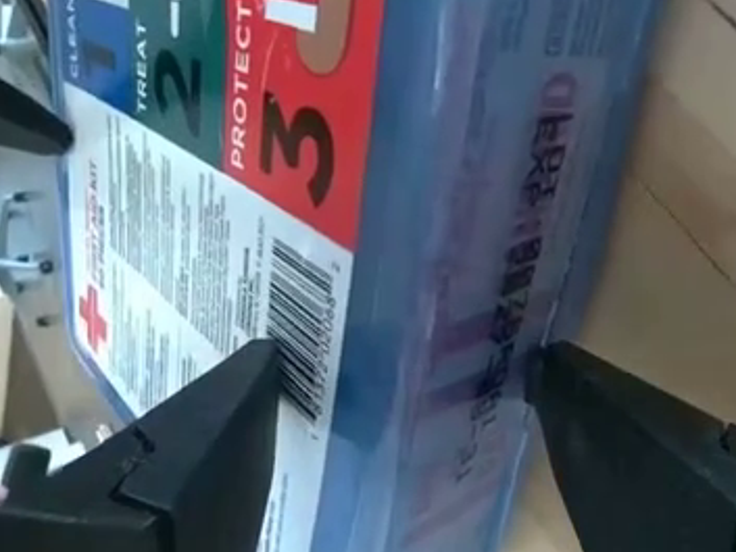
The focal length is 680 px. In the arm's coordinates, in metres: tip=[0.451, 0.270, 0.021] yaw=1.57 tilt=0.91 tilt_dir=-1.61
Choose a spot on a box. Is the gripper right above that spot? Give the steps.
Box: pixel (351, 55)
Where the gripper would land: (426, 380)
Offset right in the image ≈ -0.001 m
Offset up in the image ≈ 0.050 m
Image right, in the arm's axes = (cos(yaw), sin(yaw)) = (cos(1.57), sin(1.57)) = (0.001, 1.000)
Image up, in the arm's axes = (-sin(yaw), cos(yaw)) = (-1.000, 0.001)
Move = offset right × image right + offset up × image up = -0.001 × (0.001, 1.000) + 0.050 × (-1.000, 0.001) = (-0.050, -0.001) m
New position = tip + move = (0.451, 0.270) + (-0.050, -0.001) = (0.401, 0.269) m
Distance to move = √((-0.050)² + (-0.001)²) = 0.050 m
Lined up (within 0.02 m)? 0.050 ≥ 0.02, so no
